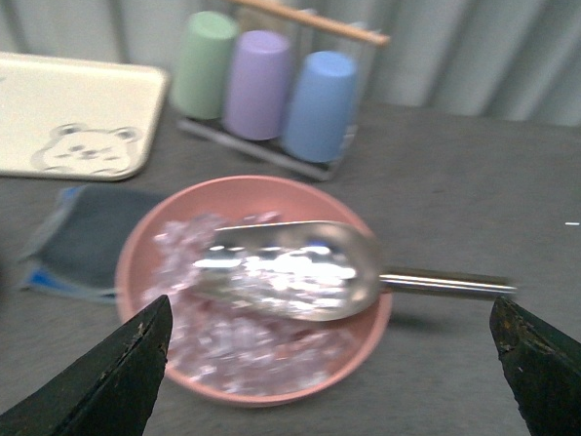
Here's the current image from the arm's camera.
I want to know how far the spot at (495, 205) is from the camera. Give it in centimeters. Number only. 54.4
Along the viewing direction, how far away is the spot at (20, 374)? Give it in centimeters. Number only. 30.0
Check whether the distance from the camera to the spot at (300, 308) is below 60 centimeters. Yes
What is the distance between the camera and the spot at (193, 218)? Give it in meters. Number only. 0.329
